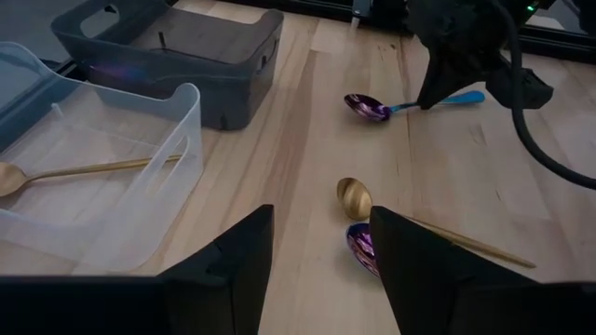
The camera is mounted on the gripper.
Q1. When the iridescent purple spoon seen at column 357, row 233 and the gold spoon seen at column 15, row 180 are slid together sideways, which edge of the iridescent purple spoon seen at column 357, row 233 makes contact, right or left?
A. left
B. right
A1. A.

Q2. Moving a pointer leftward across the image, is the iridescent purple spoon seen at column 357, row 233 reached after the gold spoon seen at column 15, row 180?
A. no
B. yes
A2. A.

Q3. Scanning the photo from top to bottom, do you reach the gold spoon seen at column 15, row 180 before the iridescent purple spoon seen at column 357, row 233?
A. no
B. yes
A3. B.

